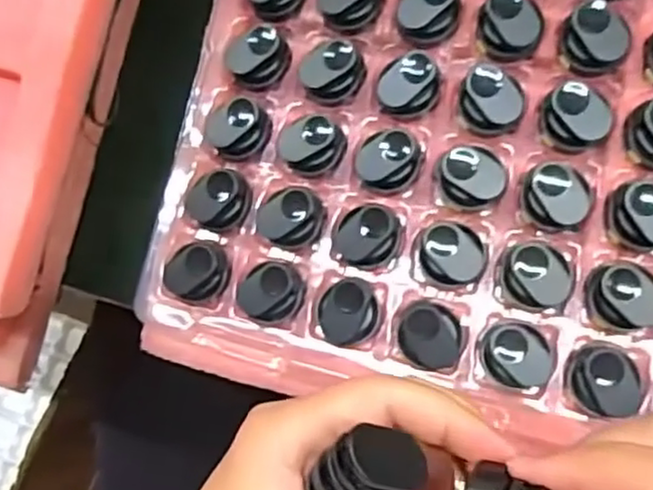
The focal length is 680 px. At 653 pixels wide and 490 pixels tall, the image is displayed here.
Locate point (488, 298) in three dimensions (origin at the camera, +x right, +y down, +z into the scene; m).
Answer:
(0.071, 0.024, 0.305)

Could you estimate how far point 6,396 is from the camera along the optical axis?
31.23 inches

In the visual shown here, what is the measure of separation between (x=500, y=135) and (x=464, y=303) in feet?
0.257

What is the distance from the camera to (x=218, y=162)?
33.7 centimetres

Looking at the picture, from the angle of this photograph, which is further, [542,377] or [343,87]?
[343,87]

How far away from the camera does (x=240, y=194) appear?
327 millimetres

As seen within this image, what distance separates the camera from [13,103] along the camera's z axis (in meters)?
0.278

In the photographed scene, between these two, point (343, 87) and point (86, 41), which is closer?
point (86, 41)

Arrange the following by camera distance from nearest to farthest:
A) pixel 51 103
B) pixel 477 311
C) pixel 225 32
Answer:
pixel 51 103 → pixel 477 311 → pixel 225 32

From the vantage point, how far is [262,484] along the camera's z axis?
0.670ft

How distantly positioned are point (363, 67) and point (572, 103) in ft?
0.313

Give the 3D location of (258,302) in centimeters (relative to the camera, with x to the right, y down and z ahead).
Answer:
(-3.2, 2.7, 31.0)

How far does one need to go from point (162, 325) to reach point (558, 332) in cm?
18.3

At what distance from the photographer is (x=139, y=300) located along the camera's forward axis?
330mm

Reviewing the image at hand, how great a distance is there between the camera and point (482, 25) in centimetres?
32.0

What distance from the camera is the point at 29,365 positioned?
34.9 centimetres

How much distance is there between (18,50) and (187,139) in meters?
0.091

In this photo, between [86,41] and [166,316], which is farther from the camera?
[166,316]

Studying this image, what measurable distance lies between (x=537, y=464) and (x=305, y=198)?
161 mm

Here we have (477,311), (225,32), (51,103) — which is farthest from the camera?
(225,32)

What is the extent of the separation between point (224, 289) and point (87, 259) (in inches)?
3.99

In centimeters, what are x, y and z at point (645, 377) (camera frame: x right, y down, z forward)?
(13.3, 5.6, 29.0)

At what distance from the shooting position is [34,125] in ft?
0.896
